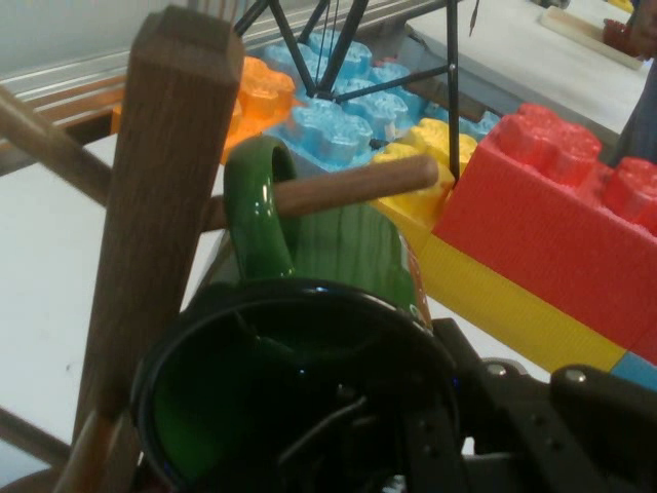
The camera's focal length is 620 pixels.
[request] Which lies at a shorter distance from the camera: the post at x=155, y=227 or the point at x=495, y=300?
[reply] The post at x=155, y=227 is nearer.
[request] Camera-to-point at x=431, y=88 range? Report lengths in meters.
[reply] Somewhere near 1.177 m.
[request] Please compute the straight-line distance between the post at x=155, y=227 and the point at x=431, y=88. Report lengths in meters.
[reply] approx 1.093 m
